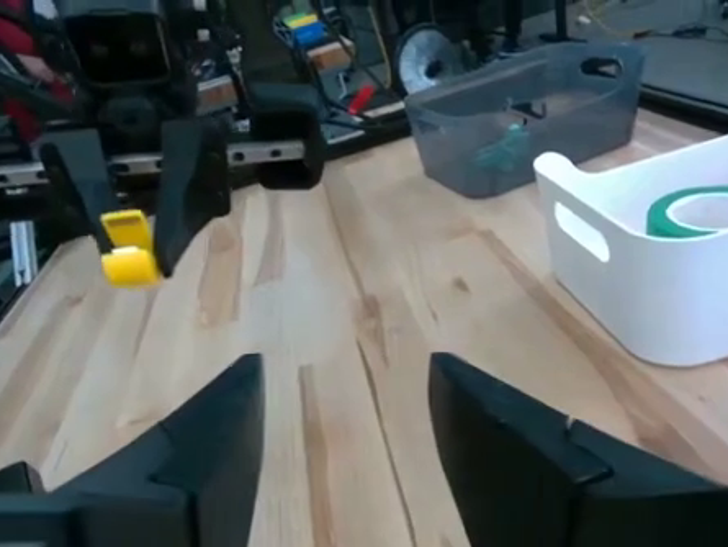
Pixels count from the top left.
- Seen from the wrist camera, if the gripper carried a box over to the tape, which way would the gripper move, left or right?
- Right.
- Stitching this image onto the left end of a panorama, would the white bin near x=697, y=300 sit nearer the stitch line than the far edge?
- Yes.
- If this photo were rotated a quarter turn anticlockwise, which part would the white bin near x=697, y=300 end up in, bottom or top?
- Top.
- If the two vertical halves of the frame changed places, would the tape be found to the left of the centre line?
- Yes.
